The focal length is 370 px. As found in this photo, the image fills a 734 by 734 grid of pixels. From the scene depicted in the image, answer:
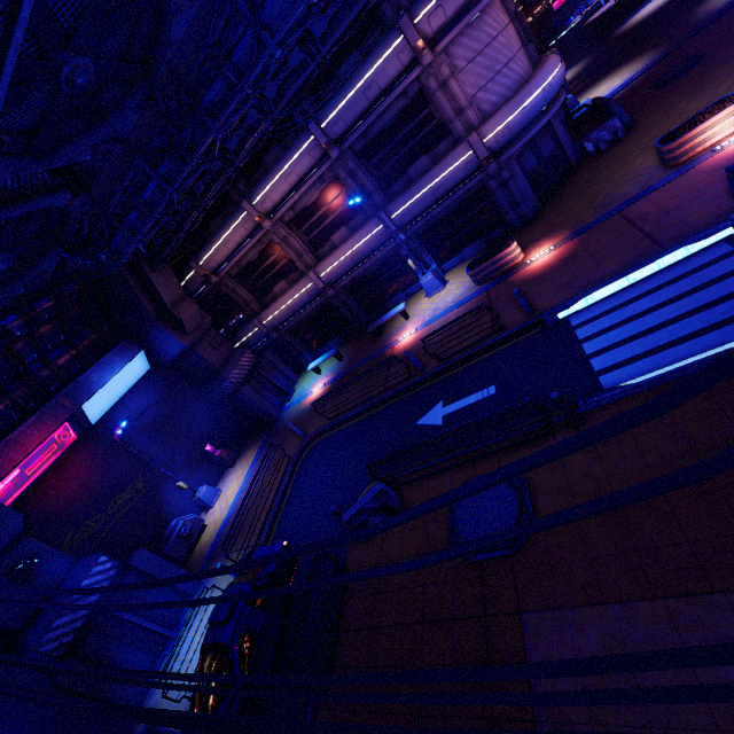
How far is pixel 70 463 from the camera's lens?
53.8 ft

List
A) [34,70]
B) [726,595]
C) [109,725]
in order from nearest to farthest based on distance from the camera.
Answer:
[726,595]
[34,70]
[109,725]

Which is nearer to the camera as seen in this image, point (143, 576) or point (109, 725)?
point (109, 725)

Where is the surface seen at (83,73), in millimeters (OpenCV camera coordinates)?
(-5336, -5508, 6898)

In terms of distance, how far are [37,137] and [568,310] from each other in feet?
45.2

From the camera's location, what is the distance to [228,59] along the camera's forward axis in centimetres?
898

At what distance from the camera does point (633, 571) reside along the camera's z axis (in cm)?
577

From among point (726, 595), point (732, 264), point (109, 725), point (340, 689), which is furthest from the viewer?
point (109, 725)

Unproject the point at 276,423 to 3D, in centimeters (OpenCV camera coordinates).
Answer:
(-524, 331, 2138)

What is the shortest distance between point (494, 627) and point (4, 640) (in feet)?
51.7

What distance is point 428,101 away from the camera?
50.4 feet

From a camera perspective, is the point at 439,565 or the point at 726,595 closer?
the point at 726,595

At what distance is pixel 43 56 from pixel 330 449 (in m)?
13.3

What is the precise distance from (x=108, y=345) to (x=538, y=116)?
23075mm

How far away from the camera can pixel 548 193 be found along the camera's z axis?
17.3m

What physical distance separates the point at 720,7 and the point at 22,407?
127 ft

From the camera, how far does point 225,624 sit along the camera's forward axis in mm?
9250

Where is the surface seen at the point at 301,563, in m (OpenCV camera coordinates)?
(-2.09, 6.24, 11.65)

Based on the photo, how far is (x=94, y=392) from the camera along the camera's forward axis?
17.4 metres

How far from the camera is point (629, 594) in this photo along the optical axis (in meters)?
5.62

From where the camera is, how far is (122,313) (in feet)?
62.8

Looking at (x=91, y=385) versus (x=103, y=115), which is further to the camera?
(x=91, y=385)

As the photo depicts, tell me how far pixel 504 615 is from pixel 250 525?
10241 mm
